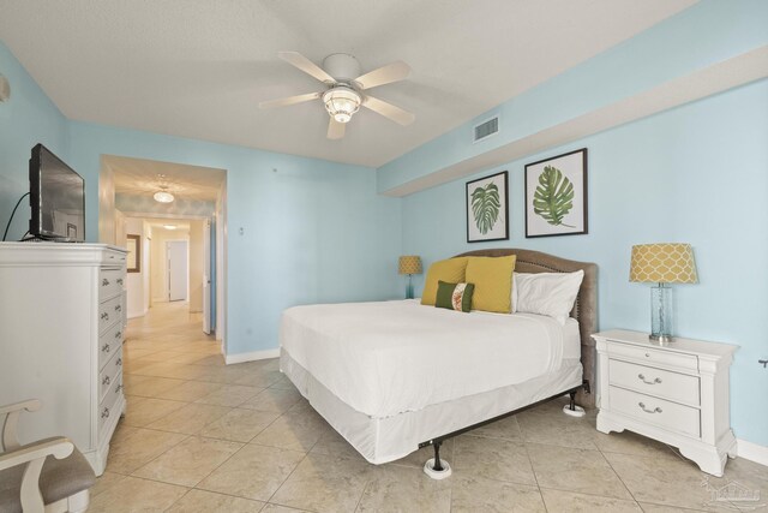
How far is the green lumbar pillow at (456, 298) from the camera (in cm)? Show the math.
Endpoints: (436, 293), (472, 298)
Actual size ≈ 35.5 cm
Size in pixels = √((472 - 436)² + (298 - 293)²) = 36 px
Focal length ≈ 340 px
Distance = focal length × actual size / size in pixels = 340 × 35.5 / 36 = 335.3 cm
